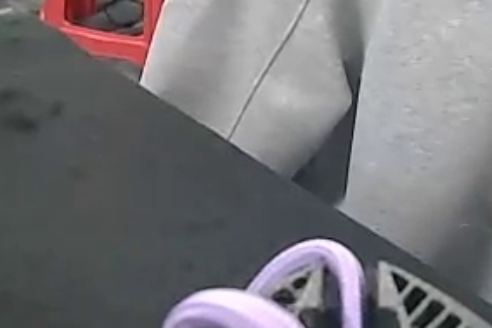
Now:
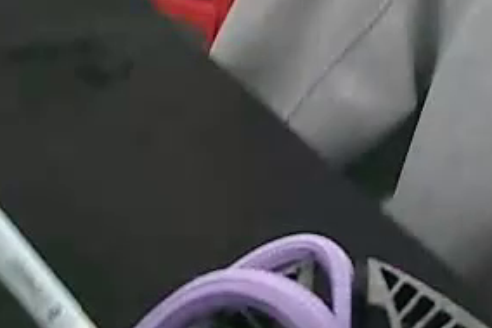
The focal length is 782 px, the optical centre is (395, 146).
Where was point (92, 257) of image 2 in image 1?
[45, 302]
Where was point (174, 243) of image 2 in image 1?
[126, 274]
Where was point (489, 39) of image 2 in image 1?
[408, 22]
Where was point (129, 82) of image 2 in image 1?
[58, 124]
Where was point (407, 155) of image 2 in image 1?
[352, 151]
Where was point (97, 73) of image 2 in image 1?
[24, 121]
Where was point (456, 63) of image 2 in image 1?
[381, 51]
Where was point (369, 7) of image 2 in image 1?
[287, 11]
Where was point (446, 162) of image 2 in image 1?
[388, 150]
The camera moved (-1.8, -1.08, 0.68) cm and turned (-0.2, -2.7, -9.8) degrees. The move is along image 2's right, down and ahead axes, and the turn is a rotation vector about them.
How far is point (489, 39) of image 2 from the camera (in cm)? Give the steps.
Same point in image 1: (408, 22)
Lens distortion: small
Corrected for the turn = (408, 22) rotated by (0.2, 2.7, 9.8) degrees = (466, 26)
Parallax in x = 466 − 489 = -23 px
Pixels from centre = 466 − 395 = 71 px
Depth = (focal length × move right − pixels from centre × move ahead) / parallax = (782 × (-1.8) − 71 × 0.68) / (-23) = (-1407.6 − 48.28) / (-23) = -1455.88 / (-23) = 63.3 cm
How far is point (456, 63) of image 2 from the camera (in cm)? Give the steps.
Same point in image 1: (381, 51)
Lens distortion: small
Corrected for the turn = (381, 51) rotated by (0.2, 2.7, 9.8) degrees = (434, 50)
Parallax in x = 434 − 456 = -22 px
Pixels from centre = 434 − 395 = 39 px
Depth = (focal length × move right − pixels from centre × move ahead) / parallax = (782 × (-1.8) − 39 × 0.68) / (-22) = (-1407.6 − 26.52) / (-22) = -1434.12 / (-22) = 65.2 cm
